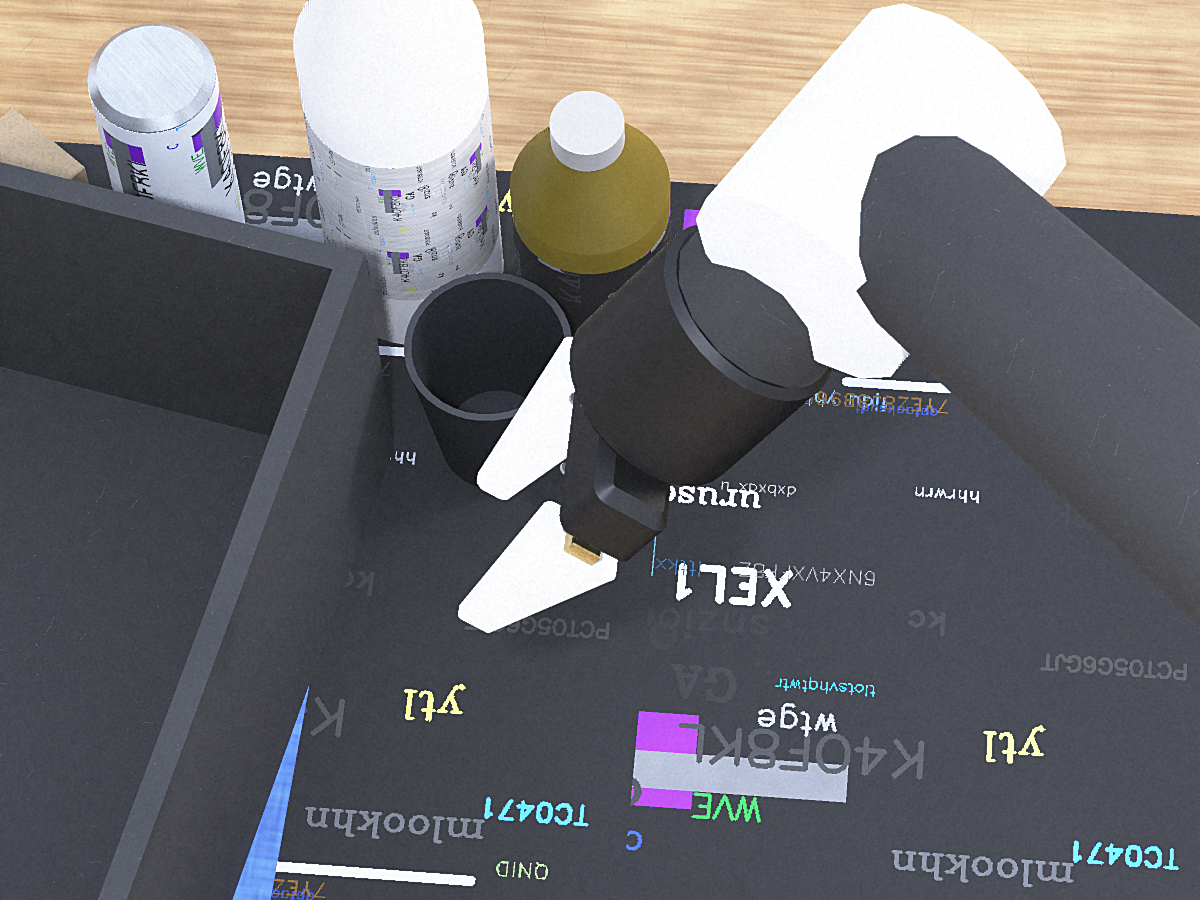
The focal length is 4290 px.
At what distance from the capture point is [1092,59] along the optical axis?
106.94 inches

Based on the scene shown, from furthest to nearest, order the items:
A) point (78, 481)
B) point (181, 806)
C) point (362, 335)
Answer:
point (78, 481) → point (362, 335) → point (181, 806)

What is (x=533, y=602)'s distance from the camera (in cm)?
151.8

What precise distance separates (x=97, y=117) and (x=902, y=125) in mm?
496

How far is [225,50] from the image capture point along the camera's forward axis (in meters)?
2.734

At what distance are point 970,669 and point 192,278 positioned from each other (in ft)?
1.184

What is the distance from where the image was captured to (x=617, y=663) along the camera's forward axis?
1.788 metres

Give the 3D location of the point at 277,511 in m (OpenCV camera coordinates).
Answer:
(-0.124, 0.024, 1.646)

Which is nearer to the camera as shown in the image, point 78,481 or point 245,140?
point 78,481

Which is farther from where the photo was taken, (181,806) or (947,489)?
(947,489)

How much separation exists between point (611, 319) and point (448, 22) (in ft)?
0.834

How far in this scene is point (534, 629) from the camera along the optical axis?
5.891 feet

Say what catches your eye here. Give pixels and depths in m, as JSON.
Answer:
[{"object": "can", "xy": [164, 120], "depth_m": 1.757}]

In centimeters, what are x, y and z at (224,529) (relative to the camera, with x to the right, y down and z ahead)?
(-15.9, 3.4, 181.7)

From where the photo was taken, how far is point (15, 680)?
178.7 centimetres

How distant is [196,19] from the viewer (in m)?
2.745

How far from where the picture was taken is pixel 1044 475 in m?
1.285

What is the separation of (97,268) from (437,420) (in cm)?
15.3
